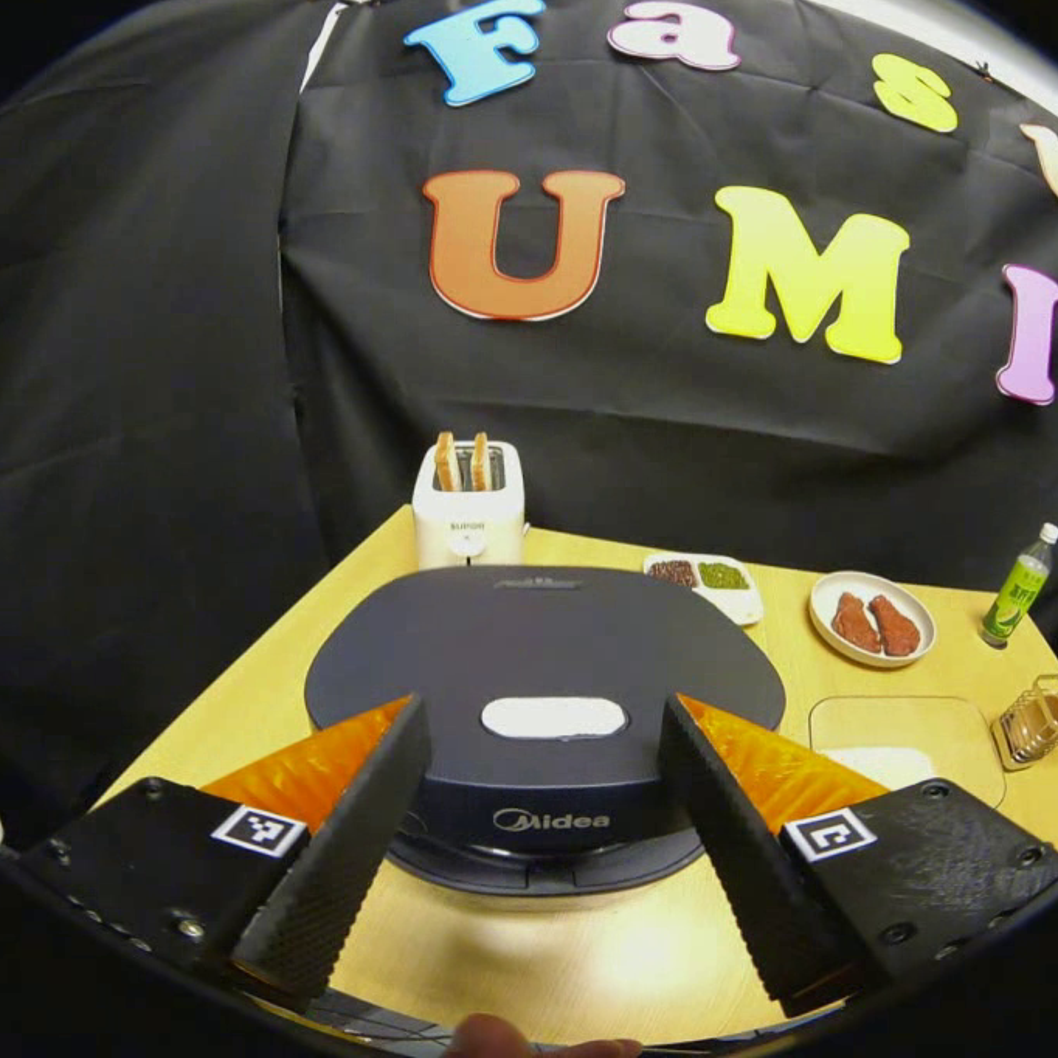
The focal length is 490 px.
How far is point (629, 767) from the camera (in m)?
0.13
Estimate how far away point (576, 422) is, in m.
0.73
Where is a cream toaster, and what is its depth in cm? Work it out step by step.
Location: (469, 508)
Edges: (411, 502), (524, 495)
Apparent span = sqrt((524 - 411)^2 + (502 - 495)^2) = 113 px
Actual span ≈ 11.2 cm
Depth = focal length * actual span / apparent span = 490 * 11.2 / 113 = 48.6 cm
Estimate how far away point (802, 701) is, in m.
0.41
